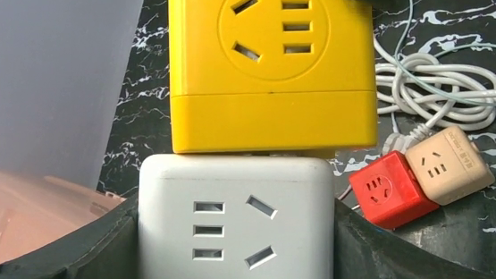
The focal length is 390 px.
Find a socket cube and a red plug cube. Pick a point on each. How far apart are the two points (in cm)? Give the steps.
Socket cube: at (237, 210), depth ≈ 10.4 cm
Red plug cube: at (392, 200), depth ≈ 37.9 cm
Difference across the image ≈ 15.3 cm
Depth difference = 37.9 - 10.4 = 27.5 cm
Total distance = √(difference across the image² + depth difference²) = √(15.3² + 27.5²) = 31.5 cm
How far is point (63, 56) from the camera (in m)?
0.734
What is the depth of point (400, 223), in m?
0.408
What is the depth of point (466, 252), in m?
0.385
